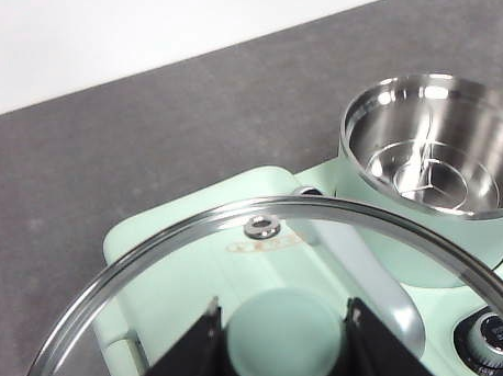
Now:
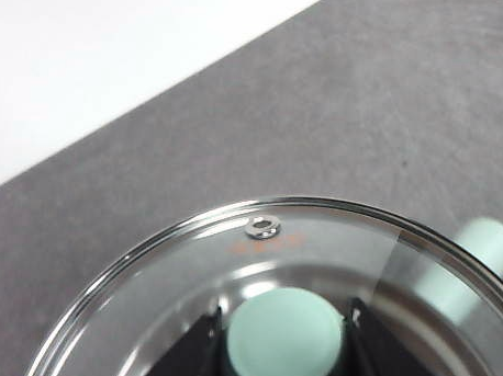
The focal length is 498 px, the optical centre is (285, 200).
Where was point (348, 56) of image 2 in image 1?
[495, 12]
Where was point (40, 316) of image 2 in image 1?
[257, 122]
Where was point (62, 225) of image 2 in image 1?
[271, 77]
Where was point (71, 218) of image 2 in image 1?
[278, 75]
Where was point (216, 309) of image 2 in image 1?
on the gripper
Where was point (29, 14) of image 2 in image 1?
out of view
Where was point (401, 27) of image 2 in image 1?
out of view
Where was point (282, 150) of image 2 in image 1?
[430, 65]
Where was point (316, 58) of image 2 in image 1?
[469, 9]
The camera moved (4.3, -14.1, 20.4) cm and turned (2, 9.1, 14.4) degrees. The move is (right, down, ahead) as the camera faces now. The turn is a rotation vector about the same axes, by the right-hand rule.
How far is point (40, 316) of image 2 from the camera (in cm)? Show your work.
In image 1: (257, 122)
Lens distortion: small
Without the rotation = (257, 122) rotated by (-2, -9.1, -14.4) degrees = (160, 157)
Disparity in y = 157 - 316 = -159 px
Pixels from centre = 157 - 200 = -43 px
Depth = (focal length · move down - pixels from centre · move ahead) / disparity = (498 · (-14.1) - (-43) · 20.4) / (-159) = (-7021.8 - (-877.2)) / (-159) = -6144.6 / (-159) = 38.6 cm
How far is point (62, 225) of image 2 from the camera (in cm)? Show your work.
In image 1: (271, 77)
Lens distortion: small
Without the rotation = (271, 77) rotated by (-2, -9.1, -14.4) degrees = (163, 110)
Disparity in y = 110 - 225 = -115 px
Pixels from centre = 110 - 200 = -90 px
Depth = (focal length · move down - pixels from centre · move ahead) / disparity = (498 · (-14.1) - (-90) · 20.4) / (-115) = (-7021.8 - (-1836)) / (-115) = -5185.8 / (-115) = 45.1 cm
